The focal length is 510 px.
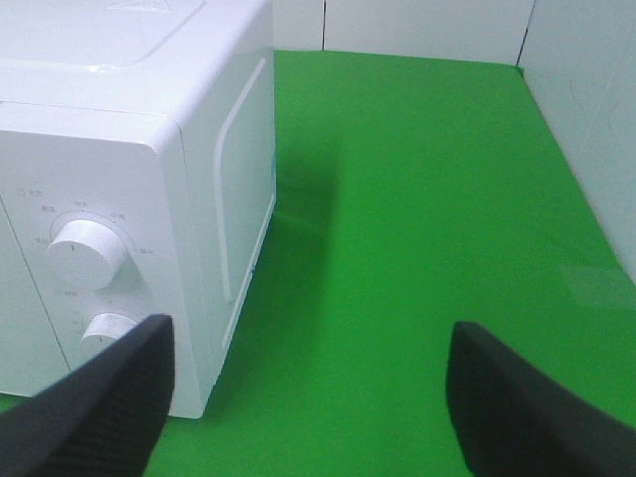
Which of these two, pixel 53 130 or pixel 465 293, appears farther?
pixel 465 293

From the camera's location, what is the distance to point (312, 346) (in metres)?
0.453

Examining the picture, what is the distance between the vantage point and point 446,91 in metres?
0.842

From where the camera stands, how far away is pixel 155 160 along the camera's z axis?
245 millimetres

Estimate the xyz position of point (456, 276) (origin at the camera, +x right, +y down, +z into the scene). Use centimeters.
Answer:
(14.1, 3.9, 52.2)

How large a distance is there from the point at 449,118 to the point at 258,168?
0.413 m

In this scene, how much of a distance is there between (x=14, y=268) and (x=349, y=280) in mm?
298

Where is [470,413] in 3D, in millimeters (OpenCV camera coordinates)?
(32, 37, 110)

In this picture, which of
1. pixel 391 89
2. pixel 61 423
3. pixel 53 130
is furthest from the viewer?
pixel 391 89

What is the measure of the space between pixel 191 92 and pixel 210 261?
0.383 ft

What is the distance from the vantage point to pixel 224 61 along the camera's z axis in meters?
0.327

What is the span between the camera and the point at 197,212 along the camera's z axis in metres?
0.305

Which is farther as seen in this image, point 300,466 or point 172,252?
point 300,466

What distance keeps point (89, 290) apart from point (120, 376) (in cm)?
24.2

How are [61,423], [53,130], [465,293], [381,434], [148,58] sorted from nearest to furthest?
[61,423], [53,130], [148,58], [381,434], [465,293]

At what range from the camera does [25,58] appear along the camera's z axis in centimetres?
30.6

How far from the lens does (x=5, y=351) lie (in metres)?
0.355

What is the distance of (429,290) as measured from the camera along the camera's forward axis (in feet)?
1.660

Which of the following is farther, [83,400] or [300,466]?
[300,466]

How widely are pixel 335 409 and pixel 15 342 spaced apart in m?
0.235

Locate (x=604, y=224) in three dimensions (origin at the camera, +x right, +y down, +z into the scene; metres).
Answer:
(0.323, -0.016, 0.581)

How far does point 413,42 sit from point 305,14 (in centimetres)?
19.4

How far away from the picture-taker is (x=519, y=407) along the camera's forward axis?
3.55 inches
